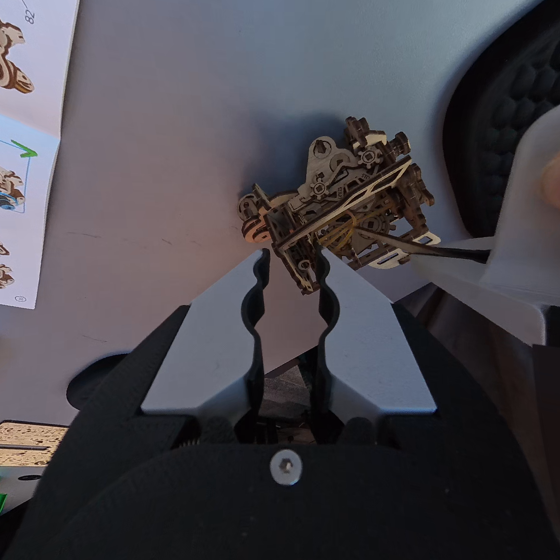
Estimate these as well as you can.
Input: Compare the half-built light plywood model seen at (336, 209) with the surface at (449, 258): which one is closer to the camera?
Output: The surface at (449, 258).
Input: Relative to the pale grey bench seen at (179, 124), how far back does the surface at (205, 226) sit?
Output: It's 5.1 centimeters deeper.
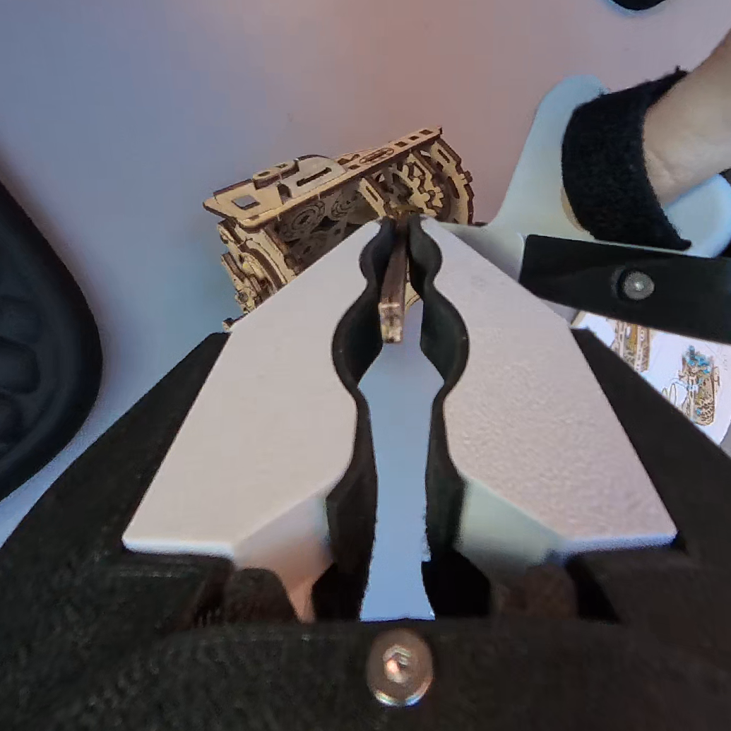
Input: Compare the surface at (316, 469) with the surface at (35, 299): which one is closer to the camera?
Output: The surface at (316, 469).
